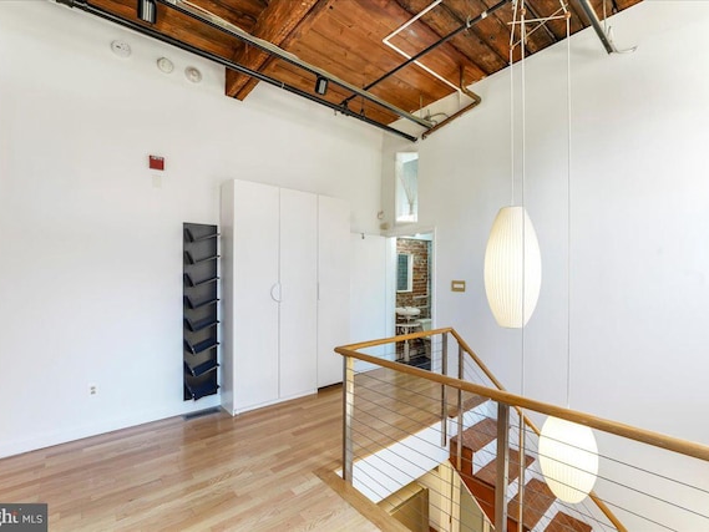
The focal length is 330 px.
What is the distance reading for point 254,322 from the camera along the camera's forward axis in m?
3.59

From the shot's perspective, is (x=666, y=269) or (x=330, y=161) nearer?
(x=666, y=269)

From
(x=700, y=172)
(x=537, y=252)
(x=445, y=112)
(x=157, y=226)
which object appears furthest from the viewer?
(x=445, y=112)

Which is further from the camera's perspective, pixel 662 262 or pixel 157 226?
pixel 157 226

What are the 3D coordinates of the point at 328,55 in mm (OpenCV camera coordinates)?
(-278, -2260, 3544)

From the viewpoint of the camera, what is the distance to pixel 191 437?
9.91 ft

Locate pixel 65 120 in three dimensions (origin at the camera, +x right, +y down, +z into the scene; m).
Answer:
(-2.51, -1.27, 2.91)

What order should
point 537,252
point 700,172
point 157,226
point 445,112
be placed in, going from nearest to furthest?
point 537,252 < point 700,172 < point 157,226 < point 445,112

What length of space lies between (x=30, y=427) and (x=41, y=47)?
3.18m

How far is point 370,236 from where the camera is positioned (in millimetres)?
5160

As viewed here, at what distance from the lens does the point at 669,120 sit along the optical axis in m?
2.72

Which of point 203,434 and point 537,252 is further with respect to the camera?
point 203,434

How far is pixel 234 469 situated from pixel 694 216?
4.16 m

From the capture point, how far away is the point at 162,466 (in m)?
2.60

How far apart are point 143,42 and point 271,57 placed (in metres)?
1.23

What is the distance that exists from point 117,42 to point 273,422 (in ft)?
12.8

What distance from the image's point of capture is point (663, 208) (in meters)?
2.76

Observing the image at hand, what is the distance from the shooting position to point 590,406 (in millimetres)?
3107

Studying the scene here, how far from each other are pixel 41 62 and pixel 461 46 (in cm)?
384

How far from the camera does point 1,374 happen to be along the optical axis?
2679mm

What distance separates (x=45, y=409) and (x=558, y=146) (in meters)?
5.35

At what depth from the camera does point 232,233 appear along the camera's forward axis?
11.4ft

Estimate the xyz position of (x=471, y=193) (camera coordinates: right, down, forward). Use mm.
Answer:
(1459, -899, 4076)
